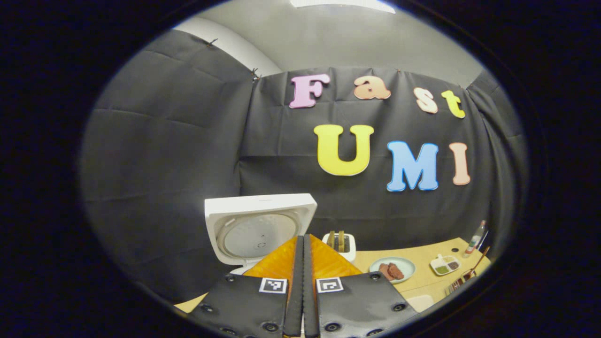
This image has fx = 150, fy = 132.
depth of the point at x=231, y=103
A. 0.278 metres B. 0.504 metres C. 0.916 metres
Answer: C. 0.916 metres
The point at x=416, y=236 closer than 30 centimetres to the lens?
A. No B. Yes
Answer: A. No
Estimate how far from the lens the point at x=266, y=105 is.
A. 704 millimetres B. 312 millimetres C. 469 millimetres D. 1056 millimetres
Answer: D. 1056 millimetres
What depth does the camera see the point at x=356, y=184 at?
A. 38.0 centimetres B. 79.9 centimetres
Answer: B. 79.9 centimetres
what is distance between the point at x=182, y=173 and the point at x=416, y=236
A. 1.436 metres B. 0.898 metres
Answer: A. 1.436 metres
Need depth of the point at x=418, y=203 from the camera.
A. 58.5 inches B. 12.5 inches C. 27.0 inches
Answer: C. 27.0 inches
